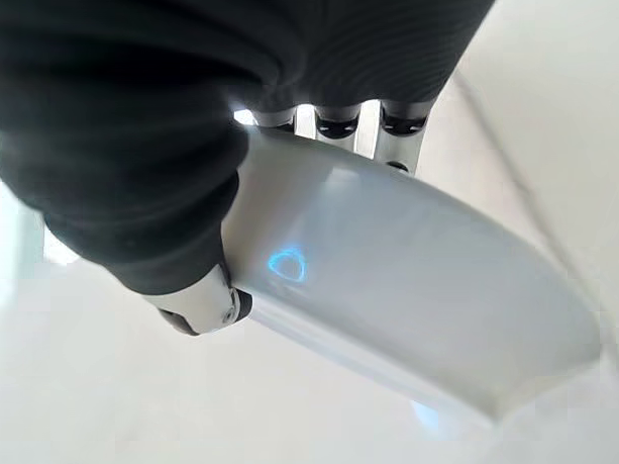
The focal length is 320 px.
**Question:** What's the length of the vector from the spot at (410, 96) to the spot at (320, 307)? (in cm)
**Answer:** 6.5 cm

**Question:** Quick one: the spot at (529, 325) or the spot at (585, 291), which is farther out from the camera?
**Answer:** the spot at (585, 291)

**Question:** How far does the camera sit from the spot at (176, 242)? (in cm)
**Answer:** 6.0 cm

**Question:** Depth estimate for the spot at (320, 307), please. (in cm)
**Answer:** 9.5 cm

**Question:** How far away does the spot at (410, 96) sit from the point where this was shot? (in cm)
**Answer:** 9.1 cm

